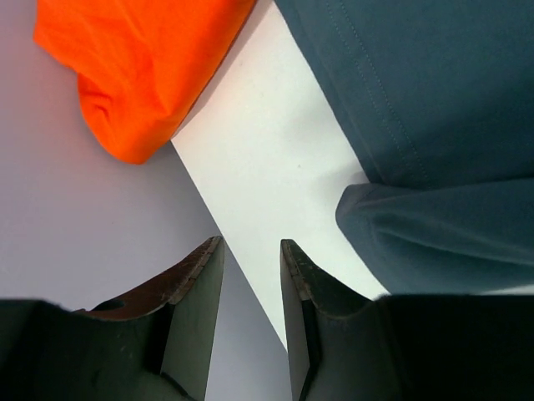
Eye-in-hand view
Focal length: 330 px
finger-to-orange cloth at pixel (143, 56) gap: 6.8in
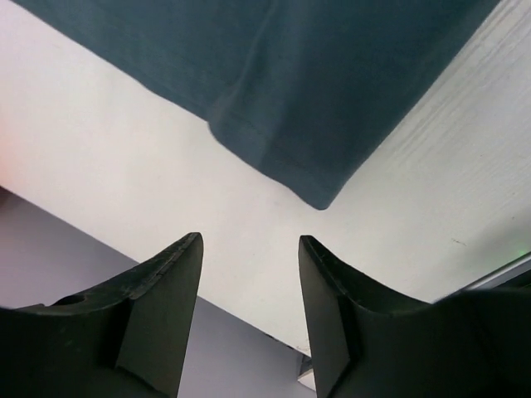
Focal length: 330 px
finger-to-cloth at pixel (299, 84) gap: 3.4in
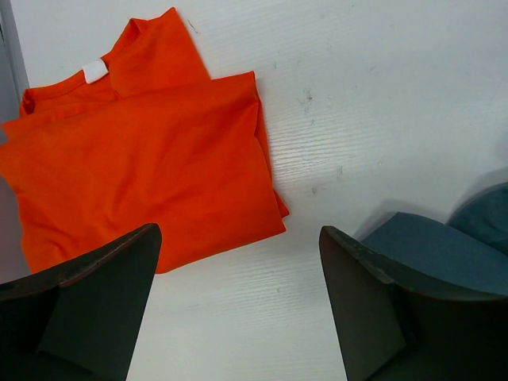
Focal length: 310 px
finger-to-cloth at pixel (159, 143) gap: 6.4in
